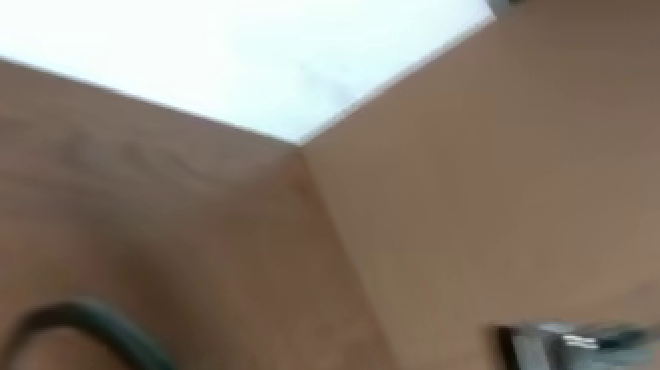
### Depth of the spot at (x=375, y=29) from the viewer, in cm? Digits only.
84.8

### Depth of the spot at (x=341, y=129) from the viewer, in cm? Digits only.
107.1

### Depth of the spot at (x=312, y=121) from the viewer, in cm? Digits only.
103.7

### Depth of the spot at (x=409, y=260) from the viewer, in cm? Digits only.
101.3

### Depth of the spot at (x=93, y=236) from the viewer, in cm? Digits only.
53.9

